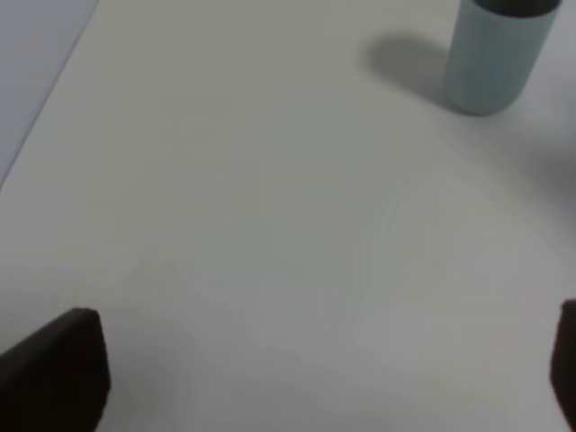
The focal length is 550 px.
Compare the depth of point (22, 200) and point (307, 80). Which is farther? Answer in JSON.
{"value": "point (307, 80)"}
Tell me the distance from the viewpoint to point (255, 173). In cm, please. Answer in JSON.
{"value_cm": 41.0}
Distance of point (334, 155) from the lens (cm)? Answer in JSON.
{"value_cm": 41.6}
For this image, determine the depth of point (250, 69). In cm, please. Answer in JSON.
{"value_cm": 48.1}
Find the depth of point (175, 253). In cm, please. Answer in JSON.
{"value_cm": 37.1}
